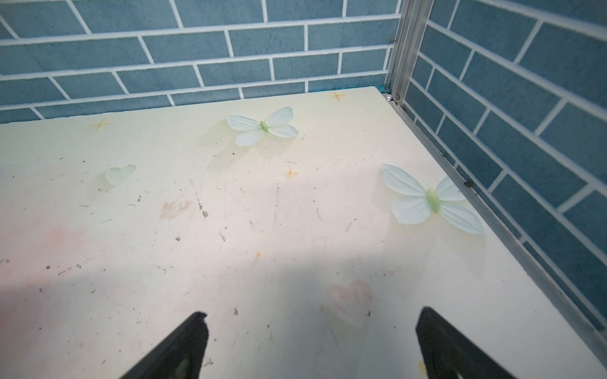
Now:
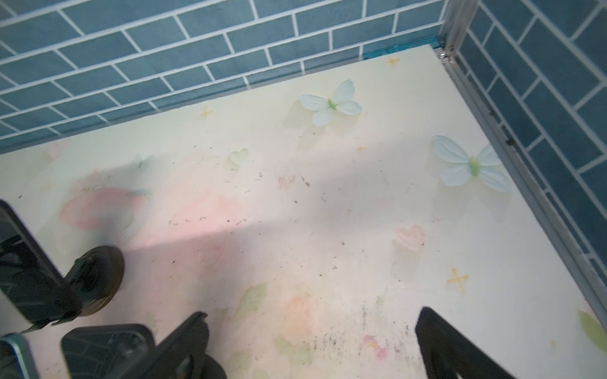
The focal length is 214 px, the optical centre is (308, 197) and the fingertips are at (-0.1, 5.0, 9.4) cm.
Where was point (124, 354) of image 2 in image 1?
out of view
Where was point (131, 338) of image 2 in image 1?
out of view
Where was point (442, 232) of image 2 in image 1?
[398, 293]
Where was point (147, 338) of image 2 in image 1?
out of view
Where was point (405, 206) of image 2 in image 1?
[343, 251]
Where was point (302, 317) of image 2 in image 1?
out of view
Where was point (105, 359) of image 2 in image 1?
out of view
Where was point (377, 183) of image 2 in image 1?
[306, 216]
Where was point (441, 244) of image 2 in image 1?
[399, 315]
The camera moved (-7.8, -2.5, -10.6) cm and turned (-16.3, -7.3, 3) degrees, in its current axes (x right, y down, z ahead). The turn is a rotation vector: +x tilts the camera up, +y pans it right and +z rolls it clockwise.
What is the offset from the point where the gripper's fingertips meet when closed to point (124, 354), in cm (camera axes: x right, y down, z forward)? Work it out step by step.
Same point in image 1: out of view, so can't triangulate
Depth ≈ 15.7 cm
Right of the camera ≈ -13.5 cm
Down from the camera ≈ 10.8 cm
From the fingertips = (right, down, depth) - fingertips = (-13.5, 10.8, 15.7) - (-0.1, 5.0, 9.4) = (-13.4, 5.8, 6.3) cm
Between the fingers? no
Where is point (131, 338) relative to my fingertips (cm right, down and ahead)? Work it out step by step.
Same point in image 1: out of view, so can't triangulate
Depth ≈ 15.6 cm
Right of the camera ≈ -12.9 cm
Down from the camera ≈ 9.6 cm
From the fingertips = (right, down, depth) - fingertips = (-12.9, 9.6, 15.6) - (-0.1, 5.0, 9.4) = (-12.8, 4.6, 6.2) cm
Between the fingers? no
